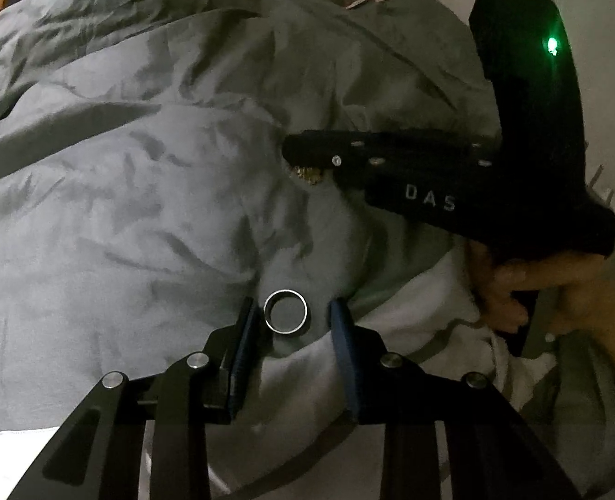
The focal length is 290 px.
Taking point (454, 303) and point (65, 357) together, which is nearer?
point (65, 357)

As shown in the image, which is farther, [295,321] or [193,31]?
[193,31]

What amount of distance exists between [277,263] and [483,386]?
0.341 feet

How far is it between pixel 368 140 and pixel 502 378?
152 mm

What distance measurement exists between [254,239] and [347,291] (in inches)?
2.02

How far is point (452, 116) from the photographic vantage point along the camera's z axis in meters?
0.233

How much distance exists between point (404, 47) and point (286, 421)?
437 mm

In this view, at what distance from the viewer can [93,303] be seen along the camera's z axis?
3.75 inches

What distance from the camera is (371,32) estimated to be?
285 millimetres

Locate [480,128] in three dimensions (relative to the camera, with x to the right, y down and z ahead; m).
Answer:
(0.201, -0.136, 0.262)

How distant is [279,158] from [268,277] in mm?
74

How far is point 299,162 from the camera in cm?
15.4

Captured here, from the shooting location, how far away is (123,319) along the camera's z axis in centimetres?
9.7

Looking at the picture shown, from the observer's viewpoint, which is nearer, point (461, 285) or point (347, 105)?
point (461, 285)

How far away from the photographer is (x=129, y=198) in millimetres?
122

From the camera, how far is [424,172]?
0.305 ft

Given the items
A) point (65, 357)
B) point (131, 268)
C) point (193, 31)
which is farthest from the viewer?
point (193, 31)

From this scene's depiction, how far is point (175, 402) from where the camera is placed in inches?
2.38

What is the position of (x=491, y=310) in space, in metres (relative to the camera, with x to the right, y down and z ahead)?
(0.110, 0.037, 0.142)

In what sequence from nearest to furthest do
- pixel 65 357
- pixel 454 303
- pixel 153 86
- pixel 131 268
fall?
pixel 65 357, pixel 131 268, pixel 454 303, pixel 153 86

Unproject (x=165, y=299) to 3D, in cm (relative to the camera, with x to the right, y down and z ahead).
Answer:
(-5.9, 2.1, 10.8)

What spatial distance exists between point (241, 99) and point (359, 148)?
105 mm

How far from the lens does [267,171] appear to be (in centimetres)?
15.5
